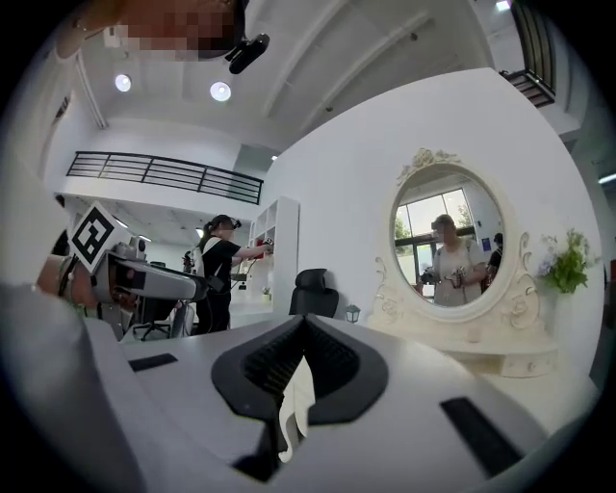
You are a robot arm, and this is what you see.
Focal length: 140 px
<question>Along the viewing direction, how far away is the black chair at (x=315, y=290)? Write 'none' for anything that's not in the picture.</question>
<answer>38.6 inches.</answer>
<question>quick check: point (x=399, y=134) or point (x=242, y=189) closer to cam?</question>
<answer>Point (x=399, y=134).</answer>
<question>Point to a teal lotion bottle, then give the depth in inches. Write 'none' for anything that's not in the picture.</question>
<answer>none</answer>
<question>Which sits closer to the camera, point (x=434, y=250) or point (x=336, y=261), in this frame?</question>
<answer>Point (x=434, y=250).</answer>
